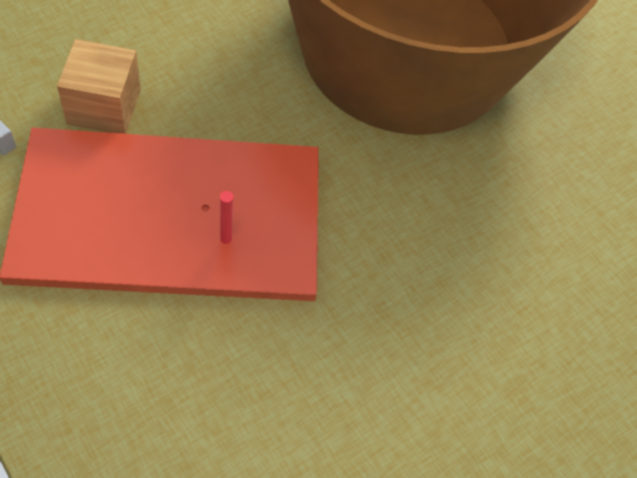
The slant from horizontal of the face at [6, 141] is 90°.
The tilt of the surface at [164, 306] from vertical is 90°.
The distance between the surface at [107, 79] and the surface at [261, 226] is 156mm.
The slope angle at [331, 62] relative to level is 75°.
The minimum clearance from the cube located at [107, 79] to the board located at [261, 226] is 6mm.
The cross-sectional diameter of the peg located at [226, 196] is 9mm.
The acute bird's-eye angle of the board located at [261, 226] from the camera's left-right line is 1°.
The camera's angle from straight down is 30°.
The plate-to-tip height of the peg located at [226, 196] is 57mm.
